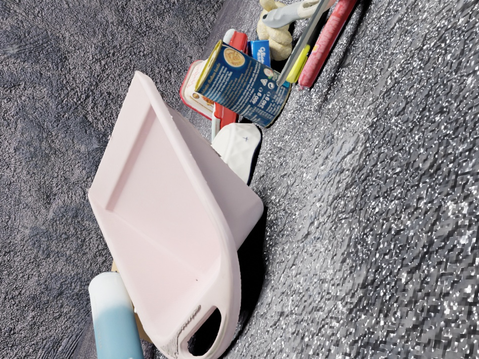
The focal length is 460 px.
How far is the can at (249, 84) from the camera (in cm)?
61.3
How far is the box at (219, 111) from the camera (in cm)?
73.2
